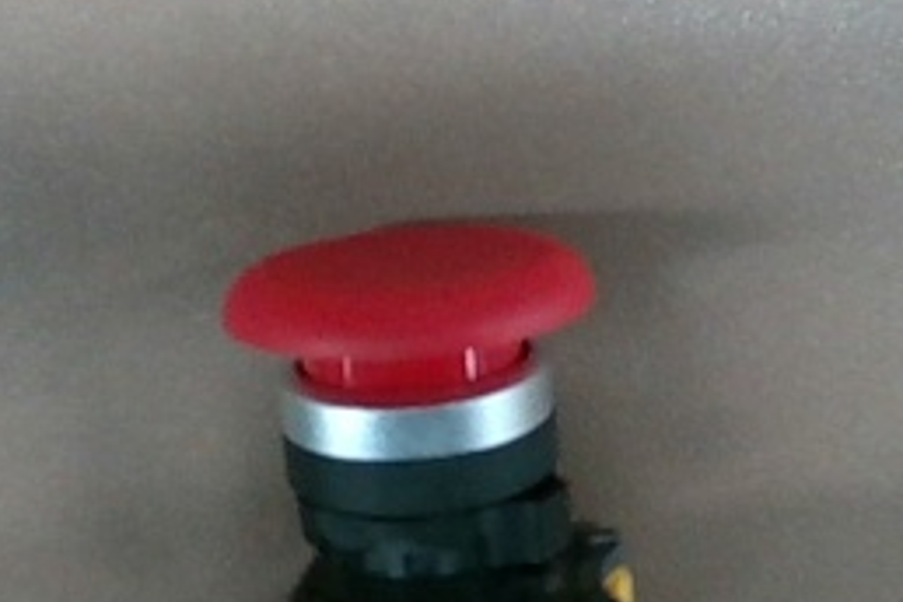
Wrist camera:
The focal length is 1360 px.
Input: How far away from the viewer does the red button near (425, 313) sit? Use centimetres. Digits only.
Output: 14.4
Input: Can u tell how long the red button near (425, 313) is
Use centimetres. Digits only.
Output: 3.9
